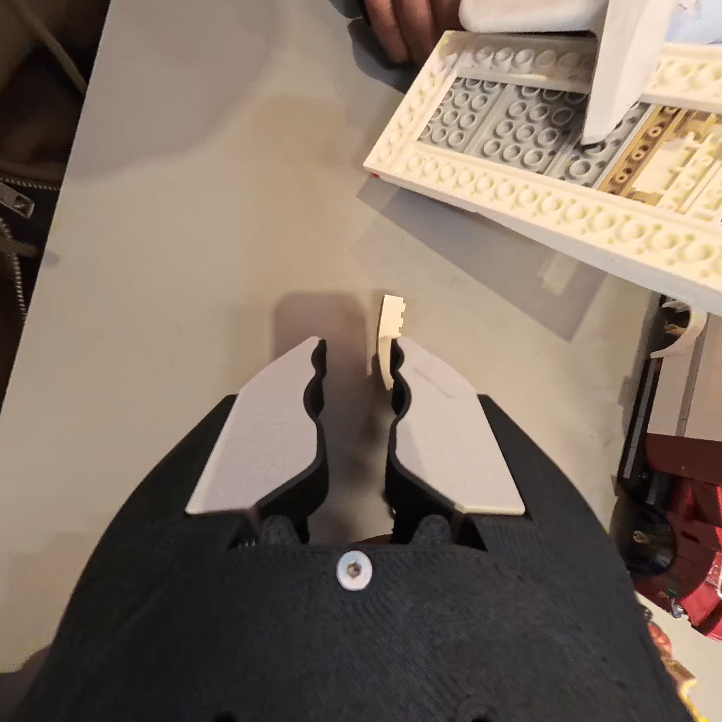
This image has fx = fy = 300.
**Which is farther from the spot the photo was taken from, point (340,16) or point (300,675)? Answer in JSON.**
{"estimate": "point (340,16)"}

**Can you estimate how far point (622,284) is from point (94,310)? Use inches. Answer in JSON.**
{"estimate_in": 11.2}

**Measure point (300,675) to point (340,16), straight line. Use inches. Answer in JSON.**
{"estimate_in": 11.3}

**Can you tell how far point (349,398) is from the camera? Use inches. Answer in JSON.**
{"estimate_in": 6.2}

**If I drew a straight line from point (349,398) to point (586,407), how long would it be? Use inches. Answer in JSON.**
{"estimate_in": 4.9}

